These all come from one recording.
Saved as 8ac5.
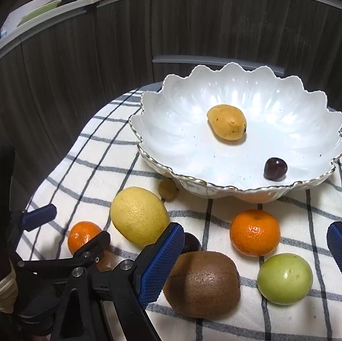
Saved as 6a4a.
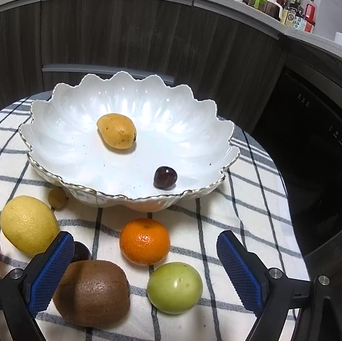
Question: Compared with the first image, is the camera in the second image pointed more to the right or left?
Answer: Right

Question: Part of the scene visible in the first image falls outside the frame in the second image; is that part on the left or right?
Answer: Left

